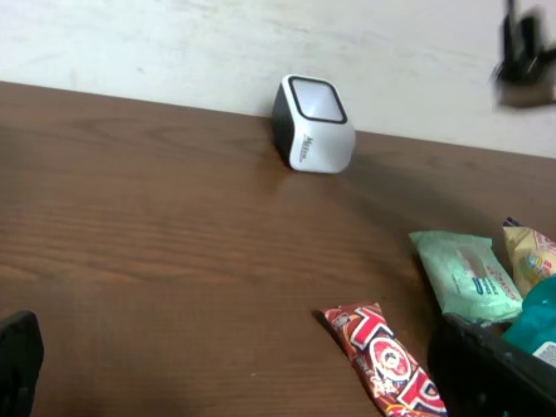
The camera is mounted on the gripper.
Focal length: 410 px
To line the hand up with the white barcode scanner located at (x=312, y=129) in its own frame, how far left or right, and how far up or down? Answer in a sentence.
Shift 9.5cm right and 7.9cm down.
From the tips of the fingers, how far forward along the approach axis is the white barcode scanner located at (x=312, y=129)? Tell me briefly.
Still 40.7cm.
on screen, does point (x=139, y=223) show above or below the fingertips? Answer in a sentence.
Point (x=139, y=223) appears above the fingertips in the shot.
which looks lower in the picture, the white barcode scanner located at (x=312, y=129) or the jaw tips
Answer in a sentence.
In the picture, the jaw tips appear lower than the white barcode scanner located at (x=312, y=129).
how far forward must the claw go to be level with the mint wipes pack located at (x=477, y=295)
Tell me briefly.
19.6cm more.
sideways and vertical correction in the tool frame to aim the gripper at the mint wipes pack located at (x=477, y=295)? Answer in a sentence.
You'd move 20.4cm right and 15.5cm down.
